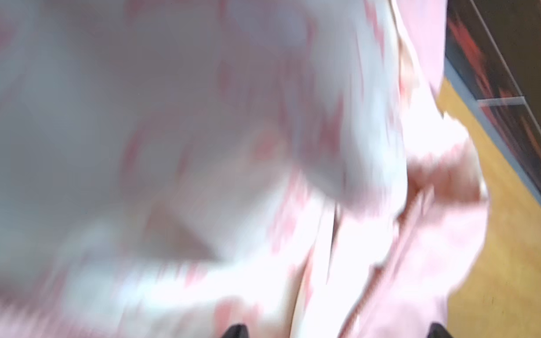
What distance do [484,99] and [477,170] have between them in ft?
0.684

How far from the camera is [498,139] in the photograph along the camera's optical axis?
0.371m

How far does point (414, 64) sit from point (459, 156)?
0.075 m

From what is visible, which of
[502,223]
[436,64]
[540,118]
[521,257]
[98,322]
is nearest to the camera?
[98,322]

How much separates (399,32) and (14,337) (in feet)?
0.659

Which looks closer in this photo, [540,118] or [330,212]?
[330,212]

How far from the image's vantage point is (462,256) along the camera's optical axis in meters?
0.182

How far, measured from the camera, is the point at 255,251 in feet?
0.447

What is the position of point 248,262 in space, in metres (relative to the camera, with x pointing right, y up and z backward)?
(-0.008, -0.039, -0.137)

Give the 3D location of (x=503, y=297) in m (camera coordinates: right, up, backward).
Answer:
(0.346, -0.181, -0.377)

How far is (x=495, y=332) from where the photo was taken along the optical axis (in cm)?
37.1

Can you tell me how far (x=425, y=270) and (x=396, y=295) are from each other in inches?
1.01

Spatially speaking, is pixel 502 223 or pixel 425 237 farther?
pixel 502 223

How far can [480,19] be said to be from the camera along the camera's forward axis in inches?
9.52

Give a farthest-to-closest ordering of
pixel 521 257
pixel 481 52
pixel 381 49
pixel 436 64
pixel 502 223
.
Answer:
pixel 521 257
pixel 502 223
pixel 481 52
pixel 436 64
pixel 381 49

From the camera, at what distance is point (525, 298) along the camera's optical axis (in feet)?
1.370

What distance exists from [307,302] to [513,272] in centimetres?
43.8

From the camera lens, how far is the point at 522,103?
30.1cm

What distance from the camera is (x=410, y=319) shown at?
0.585 feet

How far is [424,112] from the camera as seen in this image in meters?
0.176

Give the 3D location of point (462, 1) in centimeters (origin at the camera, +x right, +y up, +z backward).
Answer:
(17.1, 14.1, -23.7)

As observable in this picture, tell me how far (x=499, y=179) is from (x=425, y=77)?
29.1 cm
